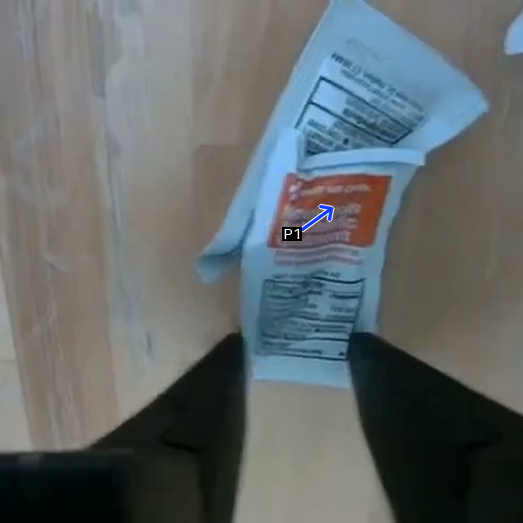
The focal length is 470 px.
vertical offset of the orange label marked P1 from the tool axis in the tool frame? The orange label marked P1 is 3.5 centimetres up.
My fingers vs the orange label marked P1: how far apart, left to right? Around 0.5 centimetres right.
